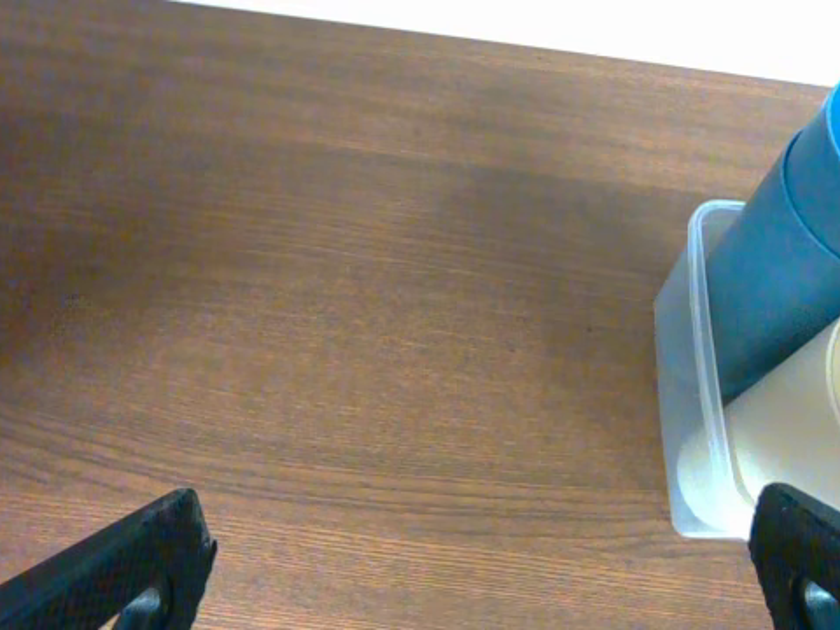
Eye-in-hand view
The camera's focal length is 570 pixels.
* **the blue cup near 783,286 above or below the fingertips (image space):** Above.
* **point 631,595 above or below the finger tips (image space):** Below.
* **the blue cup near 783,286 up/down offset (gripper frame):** Down by 3 cm.
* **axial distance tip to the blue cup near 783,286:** 17 cm.
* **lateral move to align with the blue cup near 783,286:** Right by 14 cm.
